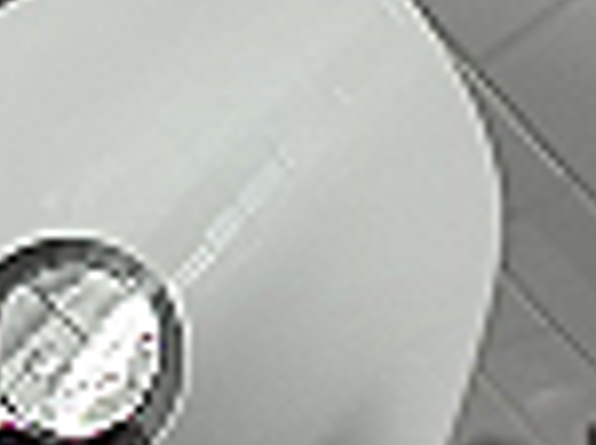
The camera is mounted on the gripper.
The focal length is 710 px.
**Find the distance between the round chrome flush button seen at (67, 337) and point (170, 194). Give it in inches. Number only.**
2.4

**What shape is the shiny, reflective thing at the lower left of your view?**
It is round.

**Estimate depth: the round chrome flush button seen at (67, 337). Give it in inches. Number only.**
8.4

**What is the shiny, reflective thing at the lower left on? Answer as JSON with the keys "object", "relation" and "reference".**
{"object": "shiny reflective thing", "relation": "on", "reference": "smooth pale surface"}

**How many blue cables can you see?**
There are no blue cables in view.

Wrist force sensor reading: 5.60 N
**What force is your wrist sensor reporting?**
5.60 N

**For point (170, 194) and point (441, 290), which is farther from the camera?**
point (441, 290)

